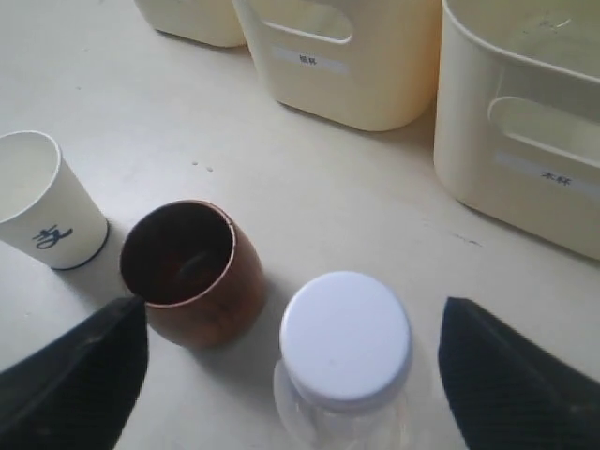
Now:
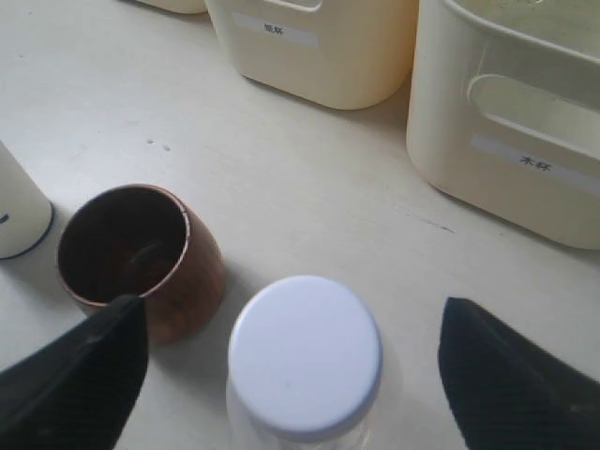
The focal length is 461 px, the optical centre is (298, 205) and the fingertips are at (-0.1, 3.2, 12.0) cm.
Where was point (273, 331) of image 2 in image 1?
[319, 316]
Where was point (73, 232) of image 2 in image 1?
[134, 241]
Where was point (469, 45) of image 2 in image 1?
[487, 70]
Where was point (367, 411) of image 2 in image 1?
[400, 386]
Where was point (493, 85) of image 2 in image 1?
[514, 107]
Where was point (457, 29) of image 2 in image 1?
[475, 57]
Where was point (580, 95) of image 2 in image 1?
[594, 114]
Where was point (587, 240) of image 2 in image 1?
out of view
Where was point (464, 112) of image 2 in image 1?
[486, 131]
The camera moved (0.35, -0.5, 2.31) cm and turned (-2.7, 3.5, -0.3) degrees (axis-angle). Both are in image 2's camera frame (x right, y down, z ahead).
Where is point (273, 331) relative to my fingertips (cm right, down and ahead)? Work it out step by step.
Same point in image 1: (319, 316)
Lens distortion: small
With the camera's turn undone = (319, 316) rotated by (2.7, -3.5, 0.3) degrees = (290, 293)
Parallax in y = 293 − 331 = -38 px
Pixels from centre = 293 − 205 = 88 px
Depth = (focal length × move down − pixels from centre × move ahead) ÷ parallax = (461 × (-0.5) − 88 × 2.31) ÷ (-38) = (-230.5 − 203.28) ÷ (-38) = -433.78 ÷ (-38) = 11.4 cm
Right of the camera = (x − centre x) × depth ÷ focal length = (273 − 298) × 11.4 ÷ 461 = -0.6 cm
Down from the camera = (y − centre y) × depth ÷ focal length = (331 − 205) × 11.4 ÷ 461 = 3.1 cm
Offset = (right, down, depth) − fingertips = (-0.6, 3.1, 11.4) − (-0.1, 3.2, 12.0) = (-0.5, -0.1, -0.6) cm
If I closed now, would that point be between the fingertips? yes
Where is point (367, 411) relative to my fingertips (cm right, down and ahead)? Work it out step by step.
Same point in image 1: (400, 386)
Lens distortion: small
With the camera's turn undone = (400, 386) rotated by (2.7, -3.5, 0.3) degrees = (368, 360)
Parallax in y = 360 − 411 = -51 px
Pixels from centre = 360 − 205 = 155 px
Depth = (focal length × move down − pixels from centre × move ahead) ÷ parallax = (461 × (-0.5) − 155 × 2.31) ÷ (-51) = (-230.5 − 358.05) ÷ (-51) = -588.55 ÷ (-51) = 11.5 cm
Right of the camera = (x − centre x) × depth ÷ focal length = (367 − 298) × 11.5 ÷ 461 = 1.7 cm
Down from the camera = (y − centre y) × depth ÷ focal length = (411 − 205) × 11.5 ÷ 461 = 5.1 cm
Offset = (right, down, depth) − fingertips = (1.7, 5.1, 11.5) − (-0.1, 3.2, 12.0) = (1.8, 1.9, -0.5) cm
If I closed now, would that point be between the fingertips? maybe
